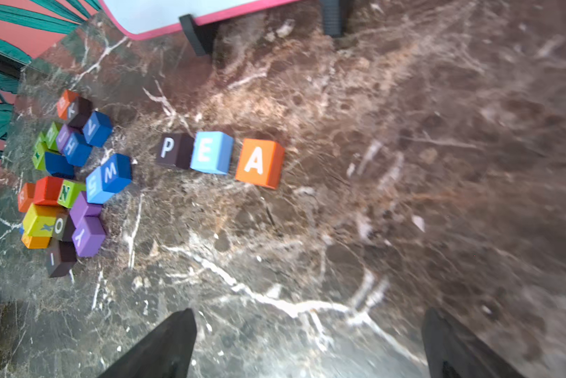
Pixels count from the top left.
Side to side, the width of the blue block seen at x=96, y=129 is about 0.031 metres.
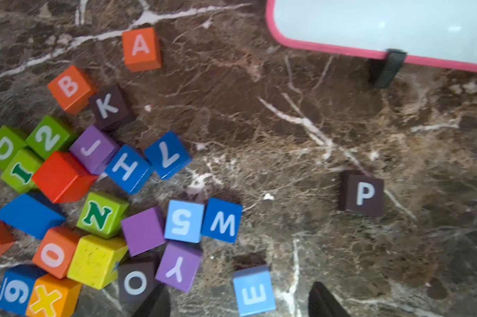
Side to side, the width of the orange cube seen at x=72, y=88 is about 0.033 metres.
